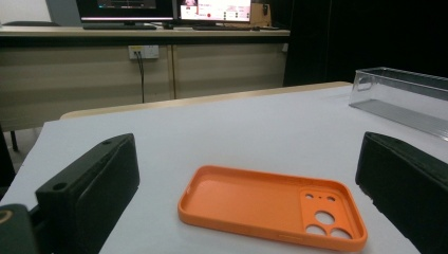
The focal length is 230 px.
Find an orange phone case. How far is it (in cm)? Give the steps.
Location: (272, 206)
Endpoints: (184, 192), (362, 219)
Size in pixels = √((362 - 184)² + (219 - 192)²) = 180 px
Physical size ≈ 15.9 cm
Depth = focal length · physical size / size in pixels = 230 · 15.9 / 180 = 20.3 cm
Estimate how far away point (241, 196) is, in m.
0.23
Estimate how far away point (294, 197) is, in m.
0.23
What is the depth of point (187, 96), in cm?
164.2
